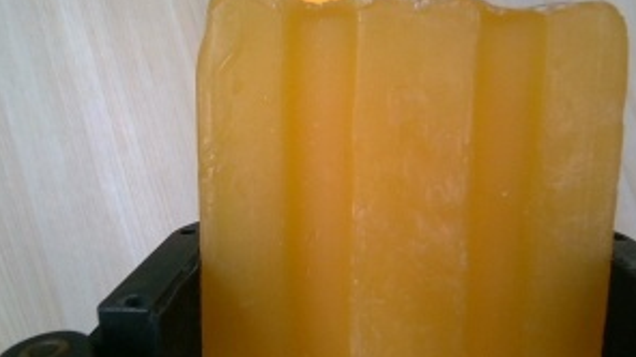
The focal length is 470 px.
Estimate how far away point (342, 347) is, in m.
0.07
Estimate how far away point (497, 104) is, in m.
0.07
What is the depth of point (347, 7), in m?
0.07
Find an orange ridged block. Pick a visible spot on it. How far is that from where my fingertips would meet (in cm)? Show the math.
Where the fingertips would meet: pixel (384, 237), depth ≈ 11.2 cm
Orange ridged block: pixel (409, 130), depth ≈ 7.0 cm
Forward = object depth - fingertip depth = 7.0 - 11.2 = -4.2 cm
Right of the fingertips ≈ 0.0 cm
Down from the fingertips ≈ -1.8 cm
Straight-line distance = sqrt(forward^2 + right^2 + down^2) = sqrt((-4.2)^2 + 0.0^2 + (-1.8)^2) = 4.6 cm
